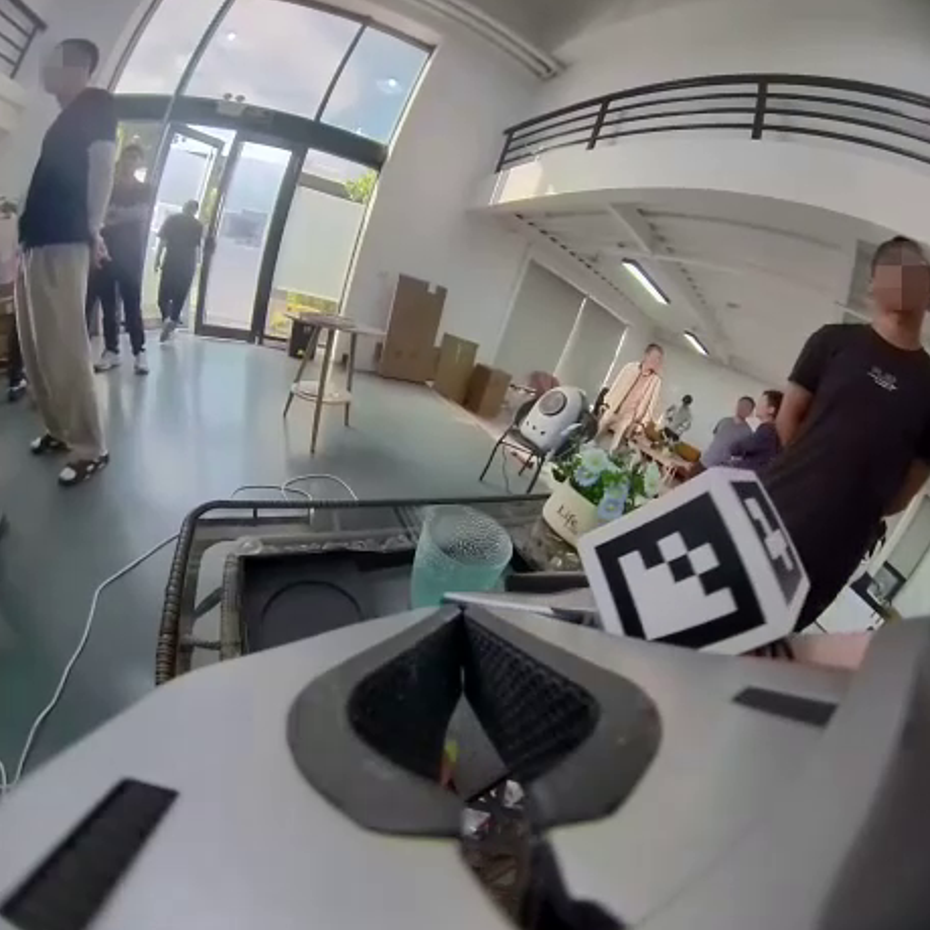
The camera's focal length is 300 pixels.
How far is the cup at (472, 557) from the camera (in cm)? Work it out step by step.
Actual span ≈ 8.0 cm
Endpoints: (414, 557), (511, 557)
Apparent span = 511 − 414 = 97 px
Distance from the camera = focal length × actual span ÷ apparent span = 300 × 8.0 ÷ 97 = 24.7 cm
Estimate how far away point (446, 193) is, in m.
2.98
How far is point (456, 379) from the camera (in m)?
4.11
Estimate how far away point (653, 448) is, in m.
4.71
